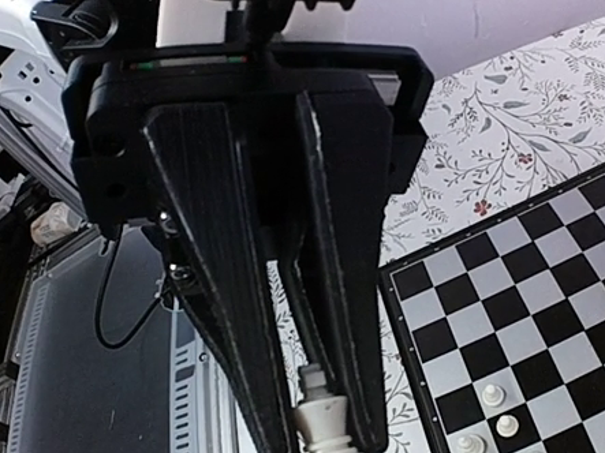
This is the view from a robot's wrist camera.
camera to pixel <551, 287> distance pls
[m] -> Around 0.33 m
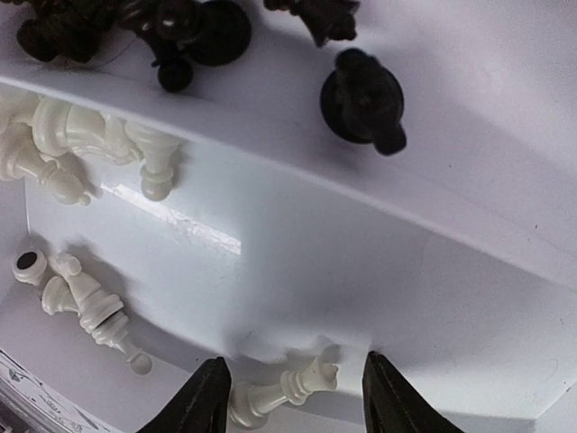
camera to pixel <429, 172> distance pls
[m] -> Around 0.07 m
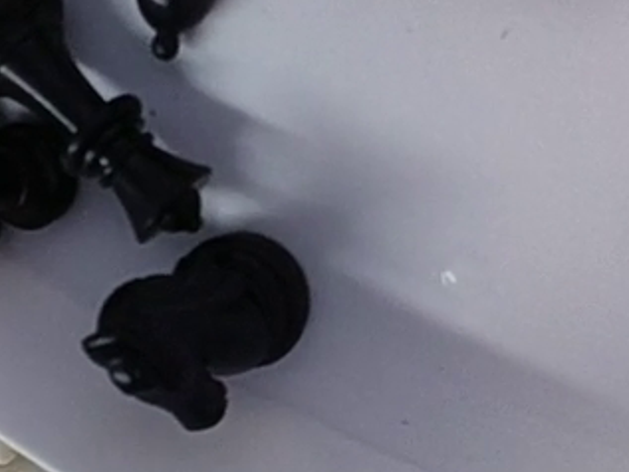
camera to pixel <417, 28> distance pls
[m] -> Around 0.07 m
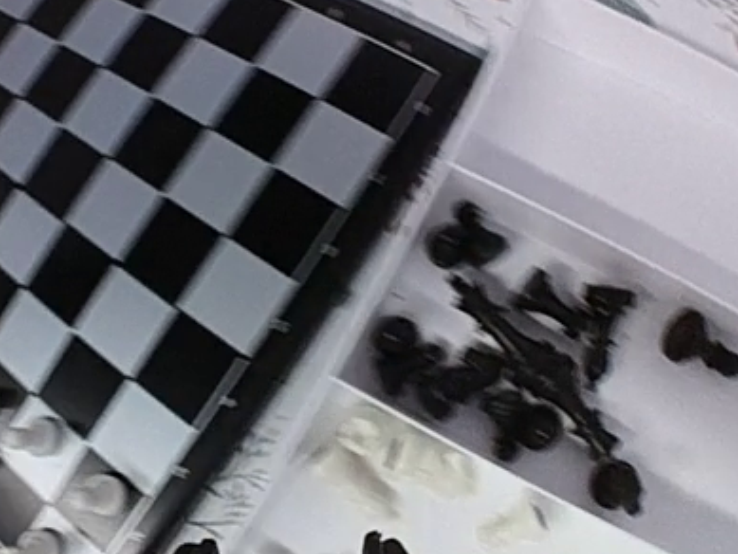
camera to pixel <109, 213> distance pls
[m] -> Around 0.24 m
